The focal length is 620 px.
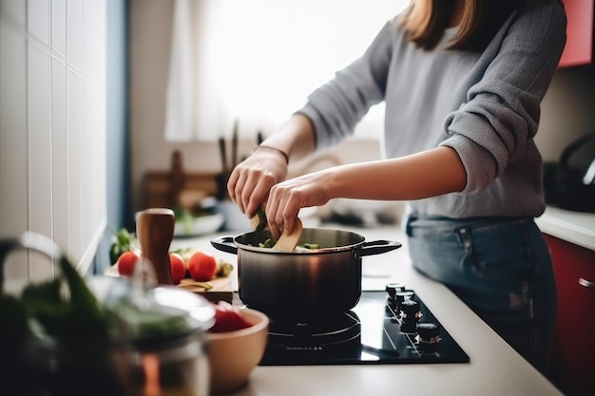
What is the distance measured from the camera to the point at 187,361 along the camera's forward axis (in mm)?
473

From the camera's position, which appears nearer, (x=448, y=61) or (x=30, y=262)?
(x=30, y=262)

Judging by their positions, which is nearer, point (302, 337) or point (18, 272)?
point (18, 272)

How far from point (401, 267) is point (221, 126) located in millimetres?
1263

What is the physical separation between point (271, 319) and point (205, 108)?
5.73 feet

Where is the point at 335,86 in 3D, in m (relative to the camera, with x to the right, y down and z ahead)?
(0.09, -0.26, 1.48)

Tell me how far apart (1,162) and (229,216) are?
1714mm

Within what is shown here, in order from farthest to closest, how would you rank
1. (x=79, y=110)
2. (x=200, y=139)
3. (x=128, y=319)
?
(x=200, y=139) > (x=79, y=110) > (x=128, y=319)

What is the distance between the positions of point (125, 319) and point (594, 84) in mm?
2323

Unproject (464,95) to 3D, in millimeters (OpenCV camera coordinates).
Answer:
(325, -200, 1214)

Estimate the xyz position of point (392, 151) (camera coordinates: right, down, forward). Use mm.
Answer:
(215, -106, 1419)

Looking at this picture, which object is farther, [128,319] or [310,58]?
[310,58]

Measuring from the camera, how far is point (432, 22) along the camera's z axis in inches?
52.1

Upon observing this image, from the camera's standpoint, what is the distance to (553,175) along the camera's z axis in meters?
2.22

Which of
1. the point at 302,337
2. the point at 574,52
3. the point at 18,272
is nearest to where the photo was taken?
the point at 18,272

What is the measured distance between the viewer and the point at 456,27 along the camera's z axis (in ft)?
4.36

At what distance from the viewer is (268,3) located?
2.58 m

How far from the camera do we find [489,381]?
30.7 inches

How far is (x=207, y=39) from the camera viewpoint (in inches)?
101

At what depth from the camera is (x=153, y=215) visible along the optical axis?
0.97m

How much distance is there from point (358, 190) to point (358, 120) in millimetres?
556

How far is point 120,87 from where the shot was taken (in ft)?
7.30

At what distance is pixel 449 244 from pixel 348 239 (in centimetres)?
31
